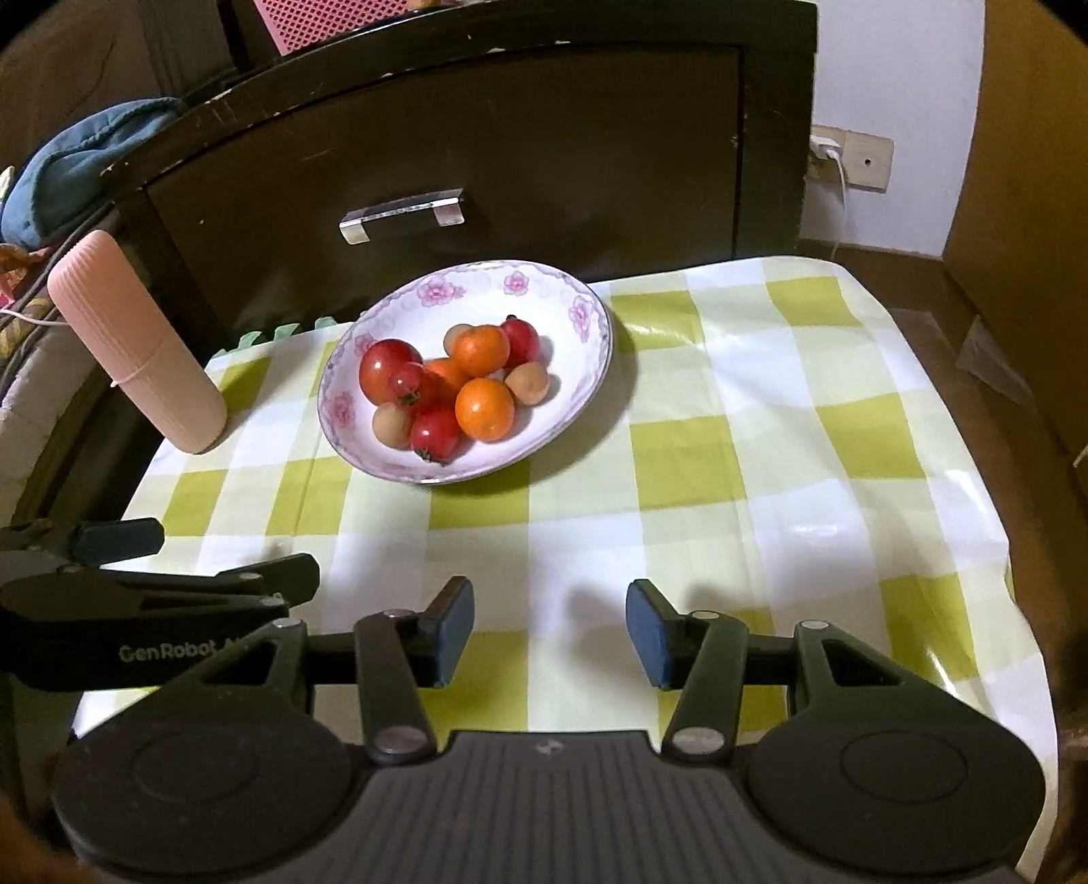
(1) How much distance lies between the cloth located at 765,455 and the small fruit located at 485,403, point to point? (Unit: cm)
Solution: Around 15.5 cm.
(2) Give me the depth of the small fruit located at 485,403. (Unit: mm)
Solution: Around 271 mm.
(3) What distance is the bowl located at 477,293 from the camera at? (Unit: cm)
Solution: Around 35.1 cm.
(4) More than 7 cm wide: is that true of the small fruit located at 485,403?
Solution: No.
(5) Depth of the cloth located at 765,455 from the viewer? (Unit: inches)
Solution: Around 10.2 in.
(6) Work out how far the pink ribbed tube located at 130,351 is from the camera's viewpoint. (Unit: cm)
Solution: Around 24.5 cm.
